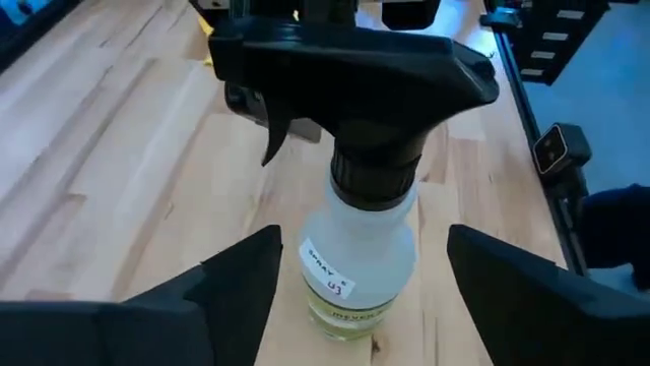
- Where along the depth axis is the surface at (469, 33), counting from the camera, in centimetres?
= 60.8
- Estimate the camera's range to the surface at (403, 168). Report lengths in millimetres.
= 130
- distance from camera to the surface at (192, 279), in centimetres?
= 7.1
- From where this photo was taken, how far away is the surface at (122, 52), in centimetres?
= 53.8
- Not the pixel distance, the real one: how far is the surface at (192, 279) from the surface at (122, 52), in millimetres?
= 611
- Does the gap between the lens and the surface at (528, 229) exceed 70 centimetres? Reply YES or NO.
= NO.
